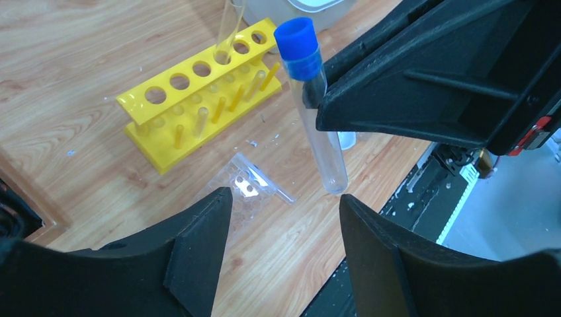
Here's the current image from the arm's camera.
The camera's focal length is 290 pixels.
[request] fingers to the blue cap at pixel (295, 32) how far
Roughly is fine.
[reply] 3 inches
